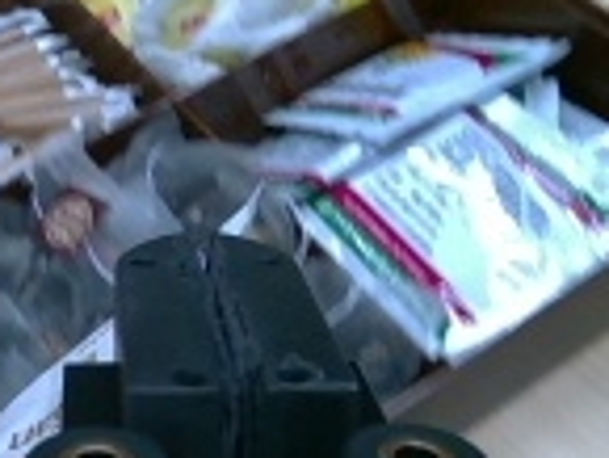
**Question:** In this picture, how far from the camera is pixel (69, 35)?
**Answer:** Approximately 0.334 m.

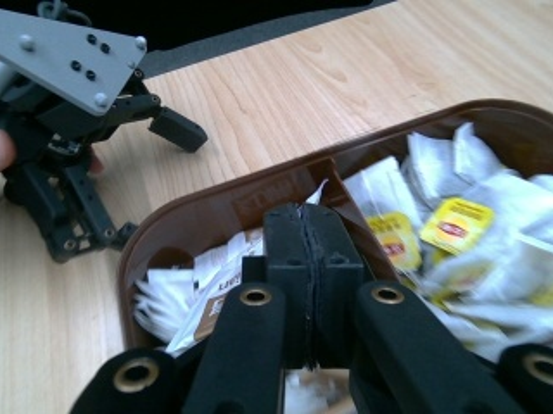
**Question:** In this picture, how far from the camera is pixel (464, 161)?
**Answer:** Approximately 0.223 m.

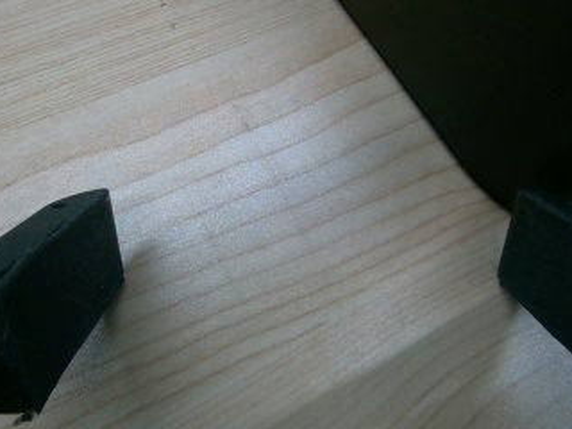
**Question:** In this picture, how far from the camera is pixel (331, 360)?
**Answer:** Approximately 0.089 m.

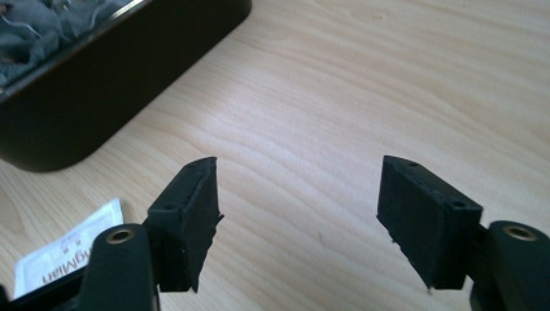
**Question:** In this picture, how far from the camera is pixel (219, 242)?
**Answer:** Approximately 0.164 m.

